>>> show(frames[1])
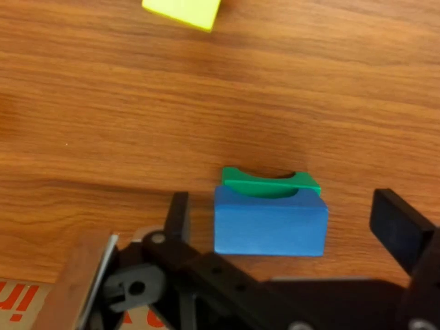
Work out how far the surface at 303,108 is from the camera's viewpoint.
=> Around 23.2 cm.
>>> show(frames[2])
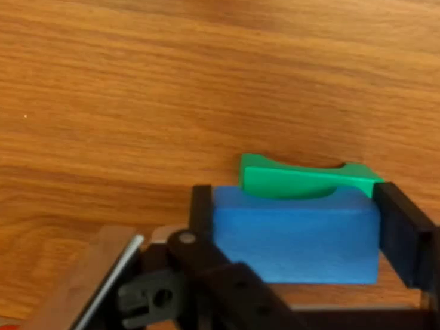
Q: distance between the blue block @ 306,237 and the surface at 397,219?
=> About 3.1 cm apart.
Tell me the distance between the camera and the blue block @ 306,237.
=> About 15.7 cm.
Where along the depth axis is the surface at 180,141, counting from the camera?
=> Roughly 22.6 cm.
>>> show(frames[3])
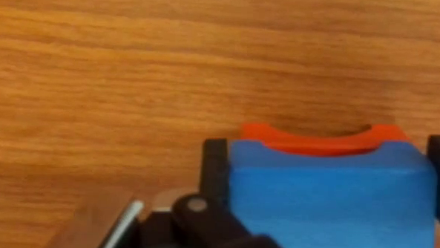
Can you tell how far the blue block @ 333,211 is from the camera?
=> About 15.7 cm from the camera.
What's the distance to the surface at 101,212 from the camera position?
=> The surface at 101,212 sits about 11.9 cm away.
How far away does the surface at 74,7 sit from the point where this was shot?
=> 21.3 cm, roughly.
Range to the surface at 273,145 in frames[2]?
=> Maybe 22.5 cm.
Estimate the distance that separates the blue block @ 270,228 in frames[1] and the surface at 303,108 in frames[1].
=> About 8.9 cm apart.
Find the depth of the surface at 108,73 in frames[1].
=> The surface at 108,73 in frames[1] sits about 22.3 cm away.
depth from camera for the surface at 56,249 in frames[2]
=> Estimated at 24.3 cm.
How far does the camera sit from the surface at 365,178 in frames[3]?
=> 15.5 cm.
